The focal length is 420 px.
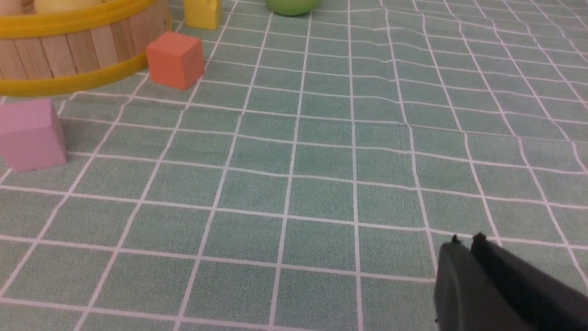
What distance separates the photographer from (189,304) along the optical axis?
22.6 cm

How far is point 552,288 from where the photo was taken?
3.39 inches

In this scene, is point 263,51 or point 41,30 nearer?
point 41,30

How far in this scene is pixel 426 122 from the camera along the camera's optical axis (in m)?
0.351

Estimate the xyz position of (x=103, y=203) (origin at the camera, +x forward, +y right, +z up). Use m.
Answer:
(0.287, -0.136, -0.021)

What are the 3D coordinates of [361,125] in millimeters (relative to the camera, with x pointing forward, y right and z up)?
(350, 50, 40)

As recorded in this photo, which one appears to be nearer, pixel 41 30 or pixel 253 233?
pixel 253 233

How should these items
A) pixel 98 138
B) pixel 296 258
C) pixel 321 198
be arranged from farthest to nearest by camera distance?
pixel 98 138, pixel 321 198, pixel 296 258

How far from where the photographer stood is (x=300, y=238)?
259 millimetres

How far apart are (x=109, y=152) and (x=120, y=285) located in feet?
0.394

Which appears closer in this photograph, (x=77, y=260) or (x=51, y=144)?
(x=77, y=260)

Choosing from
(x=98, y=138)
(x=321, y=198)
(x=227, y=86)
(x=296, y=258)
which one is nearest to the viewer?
(x=296, y=258)

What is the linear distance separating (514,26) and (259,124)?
0.376 meters

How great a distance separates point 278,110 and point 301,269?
17.0 cm

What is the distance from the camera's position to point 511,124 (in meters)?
0.348

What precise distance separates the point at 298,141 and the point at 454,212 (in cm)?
13.0

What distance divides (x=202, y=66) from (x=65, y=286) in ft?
0.787

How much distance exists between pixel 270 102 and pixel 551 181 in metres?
0.231

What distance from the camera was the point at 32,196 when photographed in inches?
11.01

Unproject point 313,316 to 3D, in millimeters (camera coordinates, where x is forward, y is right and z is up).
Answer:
(219, 6, -75)

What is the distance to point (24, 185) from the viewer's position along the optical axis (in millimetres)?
285

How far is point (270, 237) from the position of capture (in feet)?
0.852

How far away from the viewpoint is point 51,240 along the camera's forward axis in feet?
0.839
